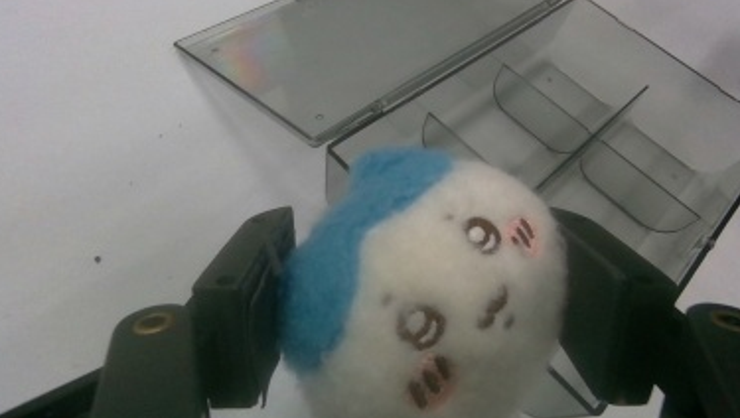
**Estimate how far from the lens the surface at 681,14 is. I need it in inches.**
12.7 in or so.

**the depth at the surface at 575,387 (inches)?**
Close to 4.6 in.

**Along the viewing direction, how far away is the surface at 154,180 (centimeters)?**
Somewhere near 18.7 cm.

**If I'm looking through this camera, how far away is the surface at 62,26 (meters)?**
Estimated at 0.223 m.

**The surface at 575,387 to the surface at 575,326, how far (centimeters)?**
About 5.3 cm.

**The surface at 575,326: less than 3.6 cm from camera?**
No

